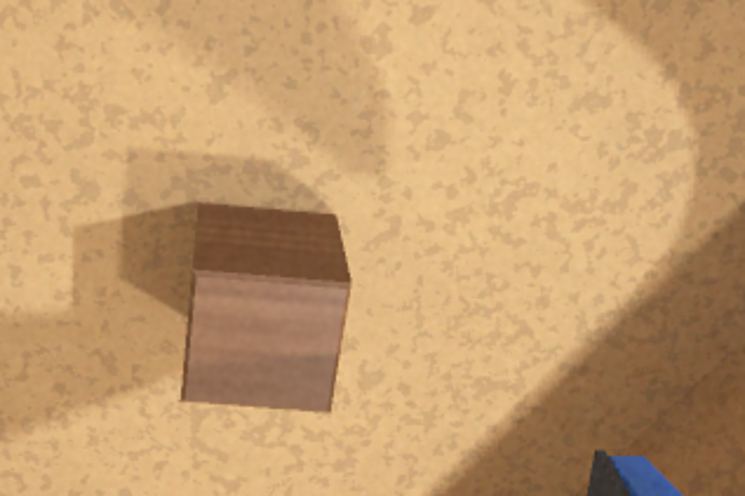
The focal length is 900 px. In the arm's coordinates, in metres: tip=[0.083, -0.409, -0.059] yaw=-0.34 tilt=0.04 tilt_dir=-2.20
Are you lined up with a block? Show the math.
Block: pixel (266, 309)
Where the gripper would land: (275, 339)
Gap right in the picture: about -0.002 m
Gap up in the picture: about 0.007 m
Picture right, in the arm's axes = (cos(yaw), sin(yaw)) = (cos(-0.34), sin(-0.34)) = (0.943, -0.333)
Picture up, in the arm's axes = (-sin(yaw), cos(yaw)) = (0.333, 0.943)
Move = gap right * picture right + gap up * picture up = -0.002 * (0.943, -0.333) + 0.007 * (0.333, 0.943) = (0.000, 0.007) m
New position = tip + move = (0.083, -0.409) + (0.000, 0.007) = (0.083, -0.402) m
Length of the move = sqrt(0.000^2 + 0.007^2) = 0.007 m
Lined up (within 0.02 m)? 0.007 < 0.02, so yes
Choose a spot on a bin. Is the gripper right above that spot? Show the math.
Bin: pixel (262, 15)
Where the gripper would land: (275, 339)
Gap right in the picture: about -0.004 m
Gap up in the picture: about 0.051 m
Picture right, in the arm's axes = (cos(yaw), sin(yaw)) = (cos(-0.34), sin(-0.34)) = (0.943, -0.333)
Picture up, in the arm's axes = (-sin(yaw), cos(yaw)) = (0.333, 0.943)
Move = gap right * picture right + gap up * picture up = -0.004 * (0.943, -0.333) + 0.051 * (0.333, 0.943) = (0.013, 0.049) m
New position = tip + move = (0.083, -0.409) + (0.013, 0.049) = (0.096, -0.360) m
Length of the move = sqrt(0.013^2 + 0.049^2) = 0.051 m
Lined up (within 0.02 m)? 0.051 >= 0.02, so no
